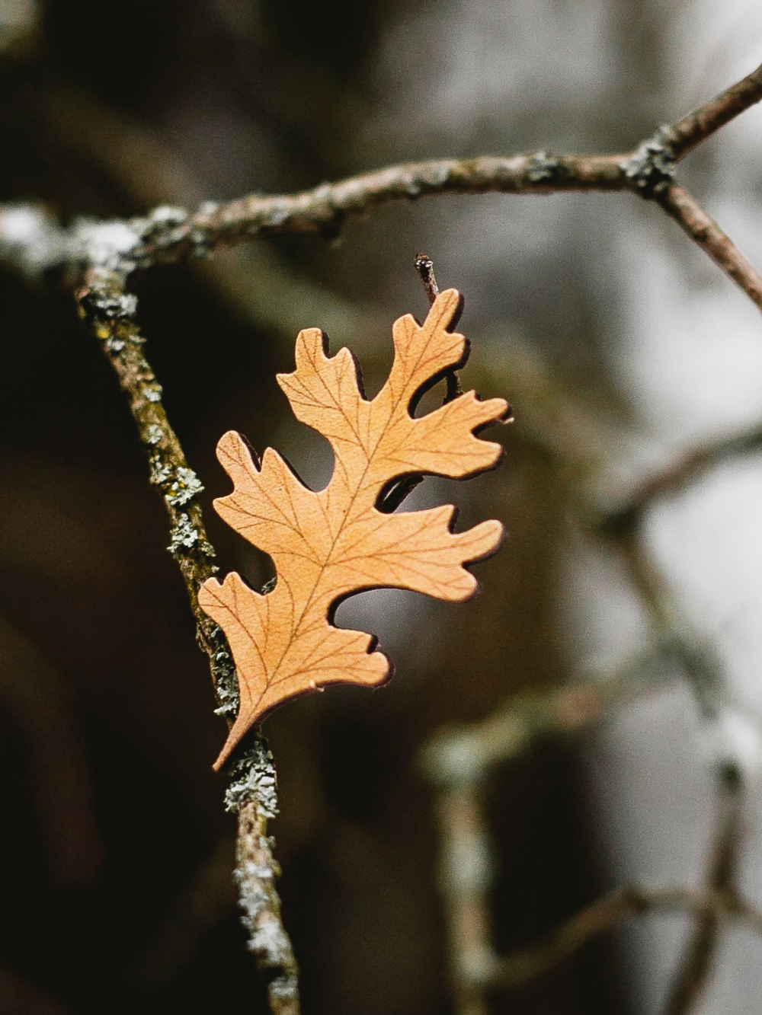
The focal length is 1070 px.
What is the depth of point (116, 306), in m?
0.150
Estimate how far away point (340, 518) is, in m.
0.131
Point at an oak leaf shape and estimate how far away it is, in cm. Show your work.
Position in the image: (350, 512)
Opposite edges: (219, 764), (456, 293)
Size in pixels = √((456 − 219)² + (764 − 293)²) = 527 px
Physical size ≈ 6.4 cm
Distance from the camera = focal length × physical size / size in pixels = 1070 × 6.4 / 527 = 13.0 cm
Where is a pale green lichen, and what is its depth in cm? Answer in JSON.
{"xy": [253, 780], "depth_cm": 12.6}
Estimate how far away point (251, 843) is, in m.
0.119
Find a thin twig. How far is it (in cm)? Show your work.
Position in the image: (193, 569)
Opposite edges: (102, 247), (297, 1014)
Size in pixels = √((297 − 102)² + (1014 − 247)²) = 791 px
Physical size ≈ 9.9 cm
Distance from the camera = focal length × physical size / size in pixels = 1070 × 9.9 / 791 = 13.4 cm
